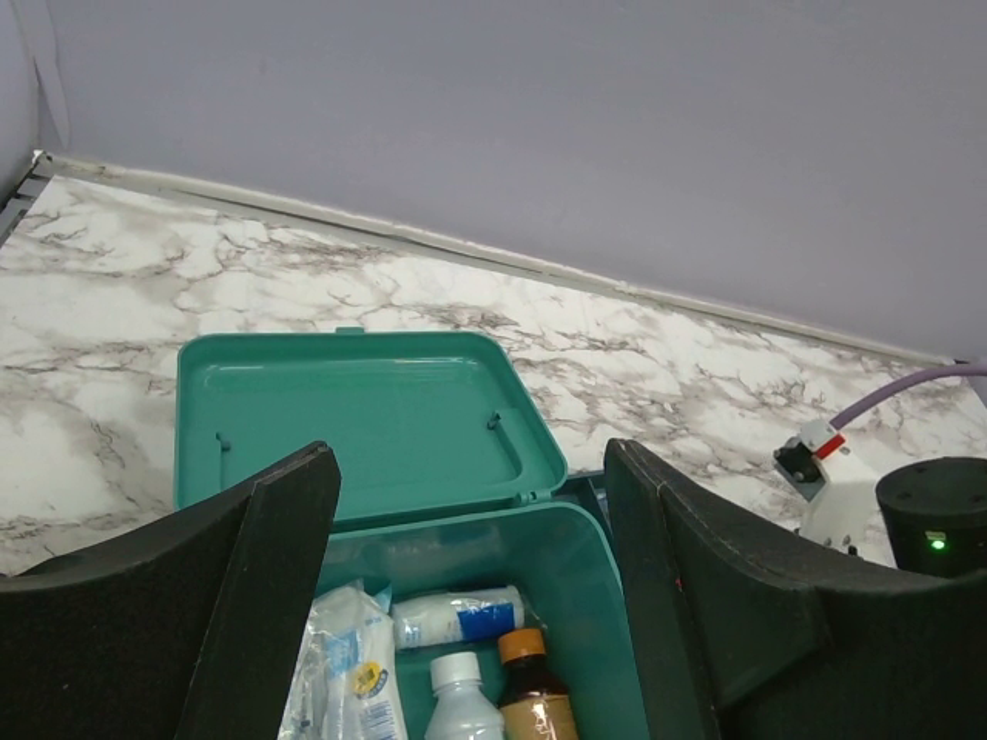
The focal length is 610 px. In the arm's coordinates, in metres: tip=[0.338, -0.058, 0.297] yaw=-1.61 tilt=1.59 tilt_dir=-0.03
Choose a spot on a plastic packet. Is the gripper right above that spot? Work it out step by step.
Plastic packet: pixel (344, 697)
Where the gripper would land: (351, 677)
Error right in the picture ~ -0.002 m
Error up in the picture ~ -0.009 m
Picture right, in the arm's axes = (cos(yaw), sin(yaw)) = (cos(-1.61), sin(-1.61)) = (-0.039, -0.999)
Picture up, in the arm's axes = (-sin(yaw), cos(yaw)) = (0.999, -0.039)
Move = error right * picture right + error up * picture up = -0.002 * (-0.039, -0.999) + (-0.009) * (0.999, -0.039) = (-0.009, 0.002) m
Target = tip + move = (0.338, -0.058) + (-0.009, 0.002) = (0.329, -0.056) m
Distance to move = sqrt((-0.009)**2 + 0.002**2) = 0.009 m
Lined up (within 0.02 m)? 0.009 < 0.02, so yes
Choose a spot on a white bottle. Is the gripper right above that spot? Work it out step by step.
White bottle: pixel (464, 716)
Where the gripper would land: (351, 677)
Error right in the picture ~ 0.069 m
Error up in the picture ~ -0.006 m
Picture right, in the arm's axes = (cos(yaw), sin(yaw)) = (cos(-1.61), sin(-1.61)) = (-0.039, -0.999)
Picture up, in the arm's axes = (-sin(yaw), cos(yaw)) = (0.999, -0.039)
Move = error right * picture right + error up * picture up = 0.069 * (-0.039, -0.999) + (-0.006) * (0.999, -0.039) = (-0.009, -0.069) m
Target = tip + move = (0.338, -0.058) + (-0.009, -0.069) = (0.329, -0.127) m
Distance to move = sqrt((-0.009)**2 + (-0.069)**2) = 0.070 m
Lined up (within 0.02 m)? 0.070 >= 0.02, so no
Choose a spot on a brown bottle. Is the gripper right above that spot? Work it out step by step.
Brown bottle: pixel (535, 709)
Where the gripper would land: (351, 677)
Error right in the picture ~ 0.110 m
Error up in the picture ~ -0.002 m
Picture right, in the arm's axes = (cos(yaw), sin(yaw)) = (cos(-1.61), sin(-1.61)) = (-0.039, -0.999)
Picture up, in the arm's axes = (-sin(yaw), cos(yaw)) = (0.999, -0.039)
Move = error right * picture right + error up * picture up = 0.110 * (-0.039, -0.999) + (-0.002) * (0.999, -0.039) = (-0.006, -0.110) m
Target = tip + move = (0.338, -0.058) + (-0.006, -0.110) = (0.332, -0.168) m
Distance to move = sqrt((-0.006)**2 + (-0.110)**2) = 0.110 m
Lined up (within 0.02 m)? 0.110 >= 0.02, so no
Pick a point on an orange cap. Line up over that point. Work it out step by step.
Orange cap: pixel (518, 643)
Where the gripper would land: (351, 677)
Error right in the picture ~ 0.104 m
Error up in the picture ~ 0.037 m
Picture right, in the arm's axes = (cos(yaw), sin(yaw)) = (cos(-1.61), sin(-1.61)) = (-0.039, -0.999)
Picture up, in the arm's axes = (-sin(yaw), cos(yaw)) = (0.999, -0.039)
Move = error right * picture right + error up * picture up = 0.104 * (-0.039, -0.999) + 0.037 * (0.999, -0.039) = (0.033, -0.105) m
Target = tip + move = (0.338, -0.058) + (0.033, -0.105) = (0.371, -0.163) m
Distance to move = sqrt(0.033**2 + (-0.105)**2) = 0.110 m
Lined up already (within 0.02 m)? 0.110 >= 0.02, so no
